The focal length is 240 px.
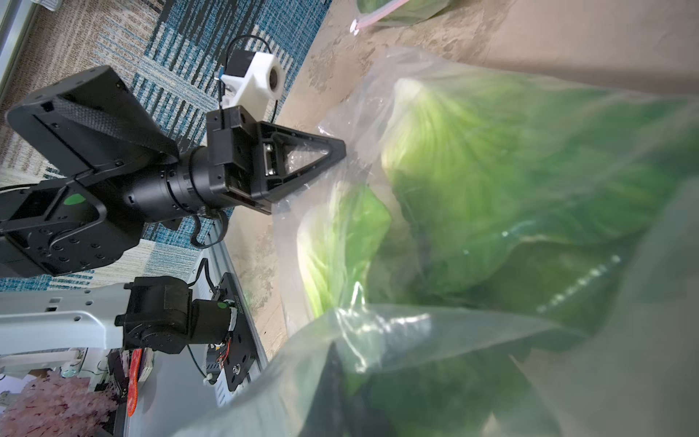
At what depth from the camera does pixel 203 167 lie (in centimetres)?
21.5

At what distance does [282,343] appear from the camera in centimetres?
32.5

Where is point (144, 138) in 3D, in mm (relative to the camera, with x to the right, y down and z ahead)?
(-162, -58, 198)

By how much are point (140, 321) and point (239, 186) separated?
25.7 centimetres

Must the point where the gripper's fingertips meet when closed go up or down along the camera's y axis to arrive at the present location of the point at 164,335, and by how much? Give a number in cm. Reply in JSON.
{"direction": "down", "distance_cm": 9.8}

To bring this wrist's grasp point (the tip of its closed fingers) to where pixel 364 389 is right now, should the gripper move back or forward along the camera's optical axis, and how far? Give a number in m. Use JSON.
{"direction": "back", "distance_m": 0.024}

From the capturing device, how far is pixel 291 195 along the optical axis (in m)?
0.234

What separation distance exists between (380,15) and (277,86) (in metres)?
0.141

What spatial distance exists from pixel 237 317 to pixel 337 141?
339mm

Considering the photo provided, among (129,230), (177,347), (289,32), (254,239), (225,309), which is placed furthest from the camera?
(289,32)

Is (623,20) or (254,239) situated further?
(254,239)

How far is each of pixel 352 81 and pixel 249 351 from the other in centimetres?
41.2

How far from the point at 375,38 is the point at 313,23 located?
0.328m

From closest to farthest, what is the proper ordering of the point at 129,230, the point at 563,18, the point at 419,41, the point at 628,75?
the point at 628,75
the point at 563,18
the point at 129,230
the point at 419,41

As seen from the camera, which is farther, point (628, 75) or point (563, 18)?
point (563, 18)

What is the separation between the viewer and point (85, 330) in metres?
0.288

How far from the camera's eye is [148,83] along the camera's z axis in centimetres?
49.0

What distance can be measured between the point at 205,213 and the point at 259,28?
1.678 feet

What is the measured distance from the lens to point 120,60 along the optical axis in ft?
1.505

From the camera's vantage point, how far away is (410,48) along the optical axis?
307mm

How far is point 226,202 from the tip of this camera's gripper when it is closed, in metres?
0.183

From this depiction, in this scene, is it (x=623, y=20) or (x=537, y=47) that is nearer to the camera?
(x=623, y=20)

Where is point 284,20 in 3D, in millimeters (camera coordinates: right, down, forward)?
(-143, -427, 572)

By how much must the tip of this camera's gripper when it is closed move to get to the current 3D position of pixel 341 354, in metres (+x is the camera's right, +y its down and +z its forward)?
(-0.003, 0.040, 0.079)

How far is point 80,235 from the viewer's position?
0.696 ft

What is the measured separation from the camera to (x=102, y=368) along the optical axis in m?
0.960

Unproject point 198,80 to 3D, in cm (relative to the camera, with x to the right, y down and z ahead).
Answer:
(-31.7, -27.5, 53.1)
